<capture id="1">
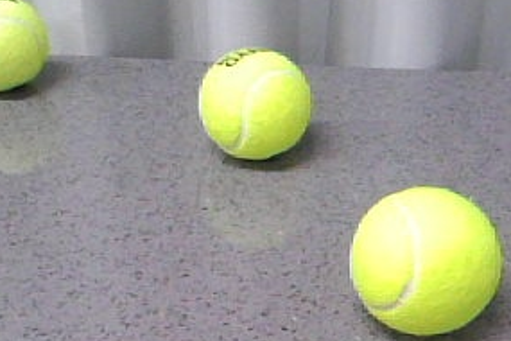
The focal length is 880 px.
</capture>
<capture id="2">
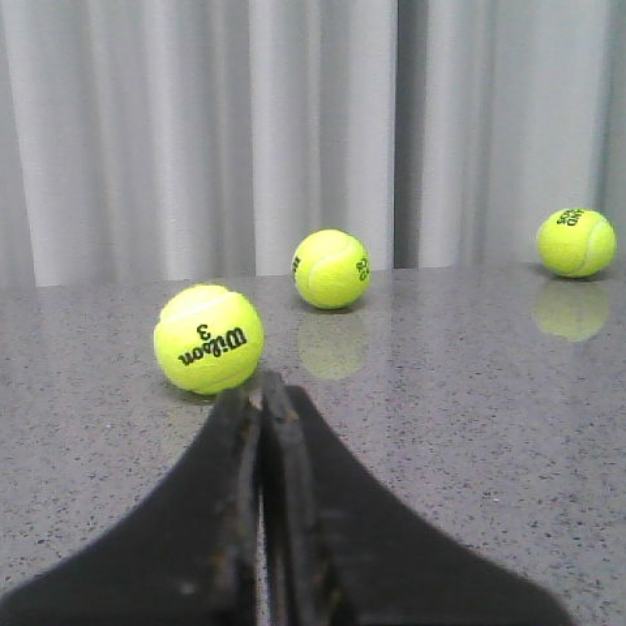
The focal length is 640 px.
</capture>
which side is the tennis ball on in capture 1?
right

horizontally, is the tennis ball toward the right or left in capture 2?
left

